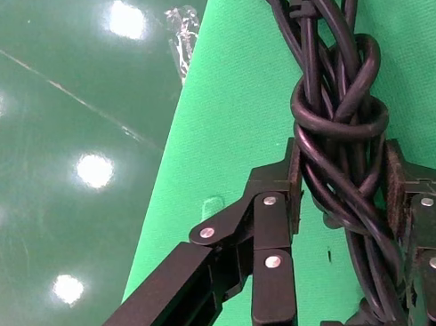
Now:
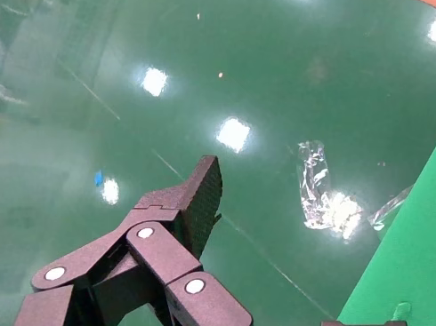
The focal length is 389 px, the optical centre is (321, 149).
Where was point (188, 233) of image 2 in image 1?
on the gripper
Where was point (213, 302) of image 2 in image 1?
on the gripper
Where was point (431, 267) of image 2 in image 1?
[238, 146]
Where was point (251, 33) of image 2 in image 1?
out of view
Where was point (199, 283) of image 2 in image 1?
on the gripper
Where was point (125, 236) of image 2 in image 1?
on the gripper
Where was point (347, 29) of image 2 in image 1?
out of view
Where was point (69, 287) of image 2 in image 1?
on the gripper
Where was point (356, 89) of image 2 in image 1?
out of view
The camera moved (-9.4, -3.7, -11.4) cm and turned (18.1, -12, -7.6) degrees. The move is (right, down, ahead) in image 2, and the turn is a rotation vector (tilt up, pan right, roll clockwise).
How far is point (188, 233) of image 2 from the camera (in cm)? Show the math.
Same point in image 1: it moves with the camera, so can't triangulate
Depth ≈ 11.9 cm
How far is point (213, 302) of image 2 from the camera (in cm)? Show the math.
Same point in image 1: it moves with the camera, so can't triangulate
Depth ≈ 8.0 cm
